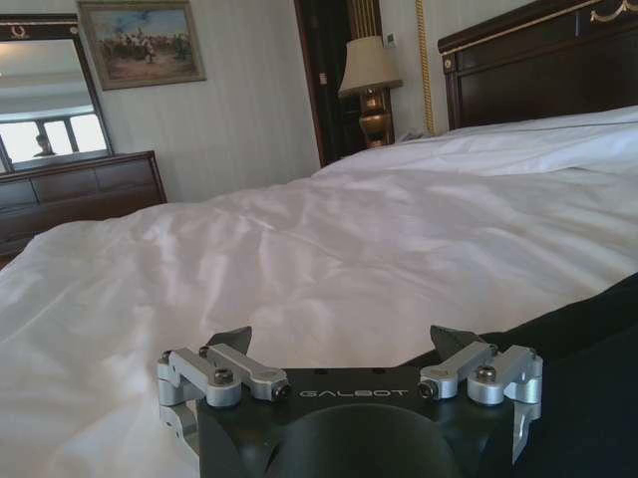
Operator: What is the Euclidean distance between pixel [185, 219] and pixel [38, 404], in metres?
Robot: 0.723 metres.
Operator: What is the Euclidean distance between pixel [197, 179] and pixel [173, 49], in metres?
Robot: 1.061 metres.
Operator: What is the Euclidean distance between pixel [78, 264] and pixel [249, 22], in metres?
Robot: 3.397 metres.
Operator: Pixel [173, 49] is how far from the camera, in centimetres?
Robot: 317.4 centimetres.
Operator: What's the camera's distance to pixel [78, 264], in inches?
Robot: 27.6 inches.
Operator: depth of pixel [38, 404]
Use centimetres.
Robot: 27.3 centimetres.
